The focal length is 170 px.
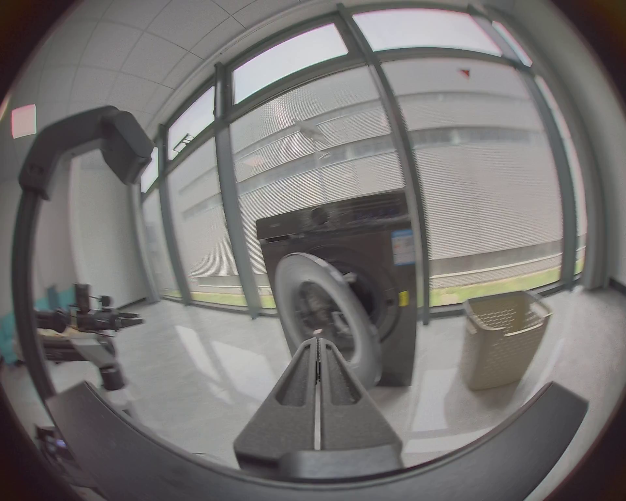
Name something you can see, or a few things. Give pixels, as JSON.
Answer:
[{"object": "basket", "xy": [502, 340]}, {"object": "door", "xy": [294, 294]}]

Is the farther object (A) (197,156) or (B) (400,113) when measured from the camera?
(A) (197,156)

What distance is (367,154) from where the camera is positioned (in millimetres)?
1025

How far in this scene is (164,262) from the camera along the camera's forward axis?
2290 mm

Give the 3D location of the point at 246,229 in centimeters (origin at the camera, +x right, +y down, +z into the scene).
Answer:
(-61.9, -19.4, 151.3)

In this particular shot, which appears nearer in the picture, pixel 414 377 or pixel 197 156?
pixel 414 377

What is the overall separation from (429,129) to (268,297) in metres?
1.855

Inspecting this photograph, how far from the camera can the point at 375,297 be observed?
0.554 metres

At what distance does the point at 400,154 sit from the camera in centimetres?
85.9

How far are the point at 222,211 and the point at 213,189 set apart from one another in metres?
0.274

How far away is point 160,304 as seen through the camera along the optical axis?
229.5 cm

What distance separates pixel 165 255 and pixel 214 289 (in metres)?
1.313

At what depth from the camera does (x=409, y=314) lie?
20.21 inches

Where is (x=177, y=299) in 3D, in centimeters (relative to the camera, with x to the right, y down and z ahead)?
(-222.0, 80.0, 224.2)

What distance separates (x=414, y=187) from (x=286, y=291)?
888 mm

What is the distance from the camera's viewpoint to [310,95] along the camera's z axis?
3.476 feet

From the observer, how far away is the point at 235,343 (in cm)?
115.2

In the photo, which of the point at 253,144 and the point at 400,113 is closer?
the point at 400,113
